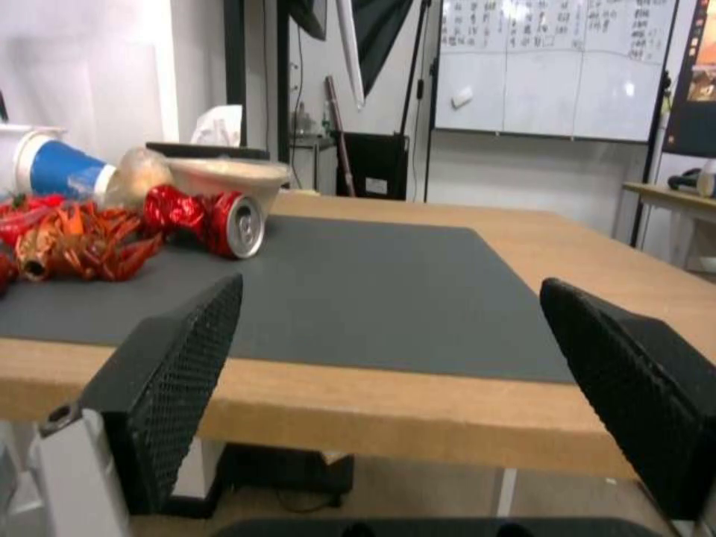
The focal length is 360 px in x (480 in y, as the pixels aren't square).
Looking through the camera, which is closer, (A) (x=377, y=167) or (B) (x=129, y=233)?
(B) (x=129, y=233)

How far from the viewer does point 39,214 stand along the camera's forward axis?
0.377m

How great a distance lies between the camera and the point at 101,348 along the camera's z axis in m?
0.235

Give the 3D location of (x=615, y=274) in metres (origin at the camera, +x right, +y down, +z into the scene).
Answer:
(0.324, 0.004, 0.452)

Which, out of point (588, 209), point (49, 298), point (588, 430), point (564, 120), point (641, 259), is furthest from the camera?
point (588, 209)

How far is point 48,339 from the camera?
0.787 feet

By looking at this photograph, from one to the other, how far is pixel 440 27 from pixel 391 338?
98.60 inches

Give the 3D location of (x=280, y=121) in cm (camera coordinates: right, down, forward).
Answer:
(-30.0, -43.0, 139.6)

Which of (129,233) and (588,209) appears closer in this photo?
(129,233)

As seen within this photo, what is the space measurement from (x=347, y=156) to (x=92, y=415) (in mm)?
2835

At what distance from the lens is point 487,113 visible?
246.3cm

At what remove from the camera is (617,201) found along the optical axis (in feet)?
9.302

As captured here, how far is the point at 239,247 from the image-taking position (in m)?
0.393

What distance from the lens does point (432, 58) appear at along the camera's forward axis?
2614 millimetres

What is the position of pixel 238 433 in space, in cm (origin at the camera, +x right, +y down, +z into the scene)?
(-6.6, 6.8, 20.0)

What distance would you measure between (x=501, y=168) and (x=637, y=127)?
874 mm

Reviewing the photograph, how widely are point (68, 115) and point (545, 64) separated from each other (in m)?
2.562

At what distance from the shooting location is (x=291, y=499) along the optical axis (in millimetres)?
1147

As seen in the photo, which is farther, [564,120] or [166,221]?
[564,120]

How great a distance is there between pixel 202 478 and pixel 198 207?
2.901ft

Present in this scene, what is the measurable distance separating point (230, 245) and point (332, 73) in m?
2.594

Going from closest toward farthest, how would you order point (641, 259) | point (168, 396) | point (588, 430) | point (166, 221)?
point (168, 396)
point (588, 430)
point (166, 221)
point (641, 259)

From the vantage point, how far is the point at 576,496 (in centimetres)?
120.9
